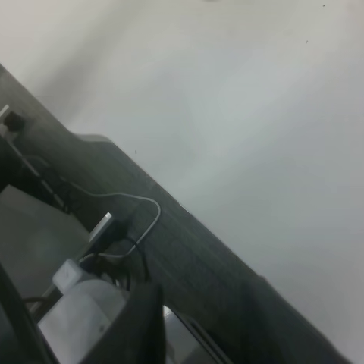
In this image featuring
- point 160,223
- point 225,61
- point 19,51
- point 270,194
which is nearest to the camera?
point 270,194

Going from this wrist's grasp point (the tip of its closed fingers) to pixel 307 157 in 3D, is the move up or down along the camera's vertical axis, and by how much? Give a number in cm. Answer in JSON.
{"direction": "up", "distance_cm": 5.1}

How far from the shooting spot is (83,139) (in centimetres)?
53.2

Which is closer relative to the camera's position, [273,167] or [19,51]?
[273,167]

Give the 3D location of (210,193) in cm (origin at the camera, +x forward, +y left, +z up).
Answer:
(42.4, -2.6, -1.1)

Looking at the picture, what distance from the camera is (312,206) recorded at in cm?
37.8

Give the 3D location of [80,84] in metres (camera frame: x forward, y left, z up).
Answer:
(0.569, 0.124, 0.120)

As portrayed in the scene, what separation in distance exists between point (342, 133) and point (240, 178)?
94 millimetres

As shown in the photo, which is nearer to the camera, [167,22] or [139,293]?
[139,293]

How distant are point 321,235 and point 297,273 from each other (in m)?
0.036

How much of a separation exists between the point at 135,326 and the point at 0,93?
2265mm

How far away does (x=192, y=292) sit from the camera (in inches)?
52.76

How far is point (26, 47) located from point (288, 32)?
377 mm

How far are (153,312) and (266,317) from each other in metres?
0.023

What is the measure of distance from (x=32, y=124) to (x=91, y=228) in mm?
632

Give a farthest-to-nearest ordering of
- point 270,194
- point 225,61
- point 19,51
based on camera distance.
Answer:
1. point 19,51
2. point 225,61
3. point 270,194

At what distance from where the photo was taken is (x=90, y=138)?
52.6 cm

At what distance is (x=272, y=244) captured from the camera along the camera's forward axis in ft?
1.242

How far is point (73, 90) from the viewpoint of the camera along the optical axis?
0.570 metres

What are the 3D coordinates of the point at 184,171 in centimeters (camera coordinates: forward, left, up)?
(44.7, -0.3, 1.1)

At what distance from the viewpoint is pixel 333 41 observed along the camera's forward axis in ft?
1.428

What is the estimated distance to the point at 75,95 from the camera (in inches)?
22.22

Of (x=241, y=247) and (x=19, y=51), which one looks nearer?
(x=241, y=247)

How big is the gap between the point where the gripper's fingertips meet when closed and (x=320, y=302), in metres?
0.253

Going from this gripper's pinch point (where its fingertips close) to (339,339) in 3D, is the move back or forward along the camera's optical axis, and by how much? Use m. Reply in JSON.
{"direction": "forward", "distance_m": 0.209}

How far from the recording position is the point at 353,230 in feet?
1.169

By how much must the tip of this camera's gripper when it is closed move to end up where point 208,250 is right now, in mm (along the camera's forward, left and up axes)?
(1246, -77, -173)
